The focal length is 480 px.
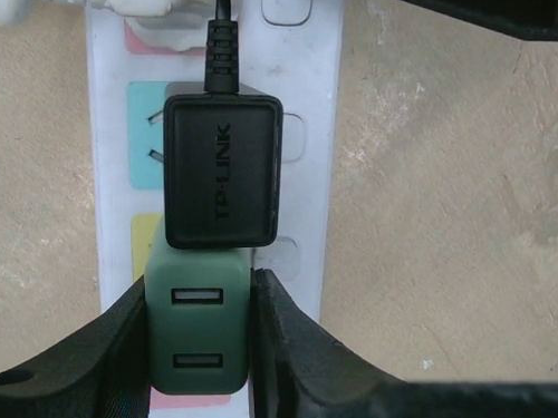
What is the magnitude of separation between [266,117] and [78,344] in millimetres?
60

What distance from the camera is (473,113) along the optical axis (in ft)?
0.648

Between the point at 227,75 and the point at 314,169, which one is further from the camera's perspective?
the point at 314,169

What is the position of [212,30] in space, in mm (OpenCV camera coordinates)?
(-15, -40, 105)

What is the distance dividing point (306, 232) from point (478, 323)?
0.110 m

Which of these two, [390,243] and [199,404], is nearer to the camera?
[199,404]

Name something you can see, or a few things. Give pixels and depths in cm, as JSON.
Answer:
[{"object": "plug", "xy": [198, 332], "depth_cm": 11.8}, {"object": "black TP-LINK adapter", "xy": [222, 167], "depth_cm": 10.6}]

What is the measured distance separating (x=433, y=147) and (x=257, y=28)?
0.305ft

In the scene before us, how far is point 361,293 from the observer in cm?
21.2

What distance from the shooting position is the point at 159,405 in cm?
17.6

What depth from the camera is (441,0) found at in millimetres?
109

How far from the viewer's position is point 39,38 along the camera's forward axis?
158 mm

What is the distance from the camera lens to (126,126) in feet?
0.485

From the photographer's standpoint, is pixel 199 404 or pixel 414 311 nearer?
pixel 199 404

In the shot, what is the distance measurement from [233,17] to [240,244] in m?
0.067

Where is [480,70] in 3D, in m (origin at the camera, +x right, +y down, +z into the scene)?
(0.078, -0.054, 0.193)

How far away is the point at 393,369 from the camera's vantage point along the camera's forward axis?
0.747ft

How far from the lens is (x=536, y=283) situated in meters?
0.228
